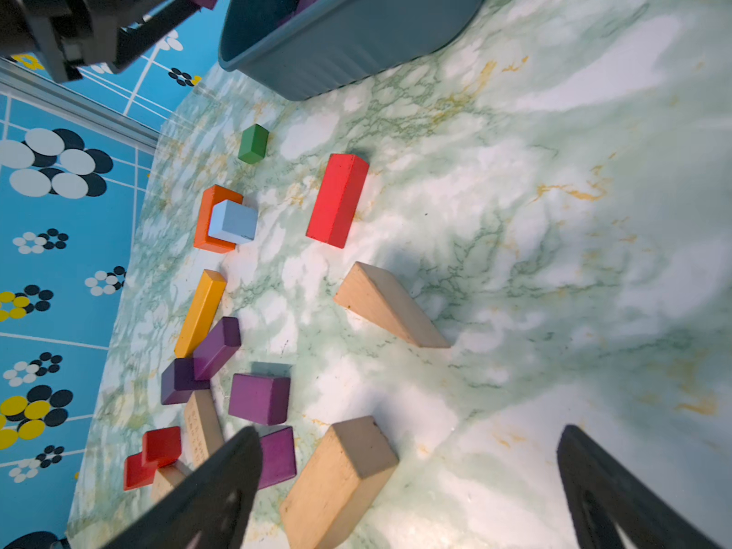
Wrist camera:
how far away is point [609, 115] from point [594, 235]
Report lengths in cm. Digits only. 5
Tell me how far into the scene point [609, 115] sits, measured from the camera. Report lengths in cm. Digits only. 12
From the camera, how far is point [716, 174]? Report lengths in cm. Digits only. 9
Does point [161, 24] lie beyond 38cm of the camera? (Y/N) N
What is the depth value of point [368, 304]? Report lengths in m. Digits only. 0.15
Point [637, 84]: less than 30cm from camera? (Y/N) Y
